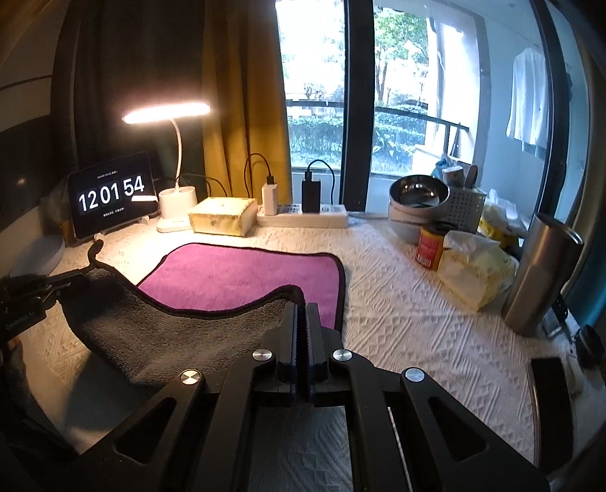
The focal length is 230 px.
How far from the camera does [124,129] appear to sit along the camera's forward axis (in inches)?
17.99

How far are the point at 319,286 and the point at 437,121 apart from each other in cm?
226.9

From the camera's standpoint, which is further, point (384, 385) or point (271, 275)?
point (271, 275)

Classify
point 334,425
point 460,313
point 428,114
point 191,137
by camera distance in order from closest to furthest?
point 334,425 < point 460,313 < point 191,137 < point 428,114

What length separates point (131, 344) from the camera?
16.2cm

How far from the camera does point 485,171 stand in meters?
1.640

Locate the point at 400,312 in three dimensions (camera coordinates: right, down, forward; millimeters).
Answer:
(129, 83, 273)

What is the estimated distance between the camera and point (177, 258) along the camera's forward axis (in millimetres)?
369

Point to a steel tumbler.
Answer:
[537, 276]

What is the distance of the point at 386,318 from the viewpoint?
0.265 meters

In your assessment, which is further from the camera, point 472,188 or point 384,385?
point 472,188

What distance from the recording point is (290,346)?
0.273 ft

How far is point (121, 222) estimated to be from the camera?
46.1 cm

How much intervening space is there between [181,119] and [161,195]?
0.199 m

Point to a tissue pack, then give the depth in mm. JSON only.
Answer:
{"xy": [473, 268], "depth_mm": 258}

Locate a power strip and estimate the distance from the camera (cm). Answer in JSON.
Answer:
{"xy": [303, 217], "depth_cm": 48.1}

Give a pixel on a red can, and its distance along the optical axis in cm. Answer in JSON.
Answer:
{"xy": [430, 246], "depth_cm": 33.4}

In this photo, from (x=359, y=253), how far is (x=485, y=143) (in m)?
2.212

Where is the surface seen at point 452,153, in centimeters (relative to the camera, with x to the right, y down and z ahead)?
(153.1, -95.1, 185.4)

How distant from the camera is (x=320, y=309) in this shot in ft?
0.908

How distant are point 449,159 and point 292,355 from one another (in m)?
0.543
